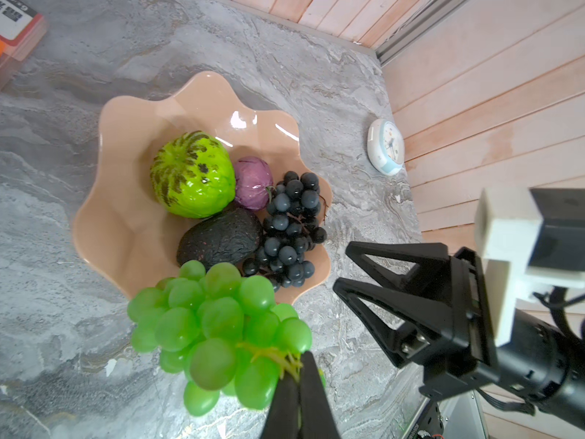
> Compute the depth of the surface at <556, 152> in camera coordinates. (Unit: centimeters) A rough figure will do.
46 centimeters.
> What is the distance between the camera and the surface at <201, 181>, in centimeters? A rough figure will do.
21 centimeters.
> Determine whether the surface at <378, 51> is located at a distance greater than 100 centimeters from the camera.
No.
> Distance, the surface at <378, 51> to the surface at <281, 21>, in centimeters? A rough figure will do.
32 centimeters.
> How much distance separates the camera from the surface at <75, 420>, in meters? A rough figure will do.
0.20 meters.
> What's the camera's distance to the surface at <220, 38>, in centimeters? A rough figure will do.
34 centimeters.
